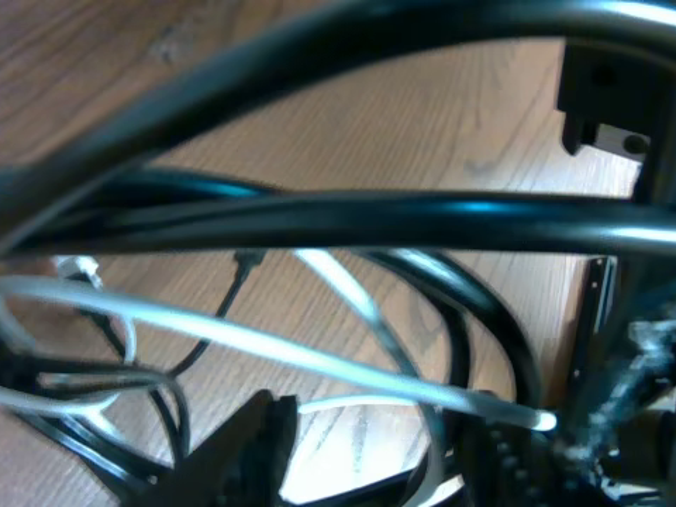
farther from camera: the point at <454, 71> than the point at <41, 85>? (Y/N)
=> Y.
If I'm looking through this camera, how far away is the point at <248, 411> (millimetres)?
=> 83 mm.
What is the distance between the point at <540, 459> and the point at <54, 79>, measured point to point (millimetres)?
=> 284 mm.
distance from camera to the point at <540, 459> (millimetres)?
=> 64 mm.
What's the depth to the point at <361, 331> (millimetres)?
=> 317 mm.
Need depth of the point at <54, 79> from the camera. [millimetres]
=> 250 mm.
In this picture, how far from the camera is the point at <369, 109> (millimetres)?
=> 369 mm.
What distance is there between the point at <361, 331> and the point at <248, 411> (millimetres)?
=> 238 mm.
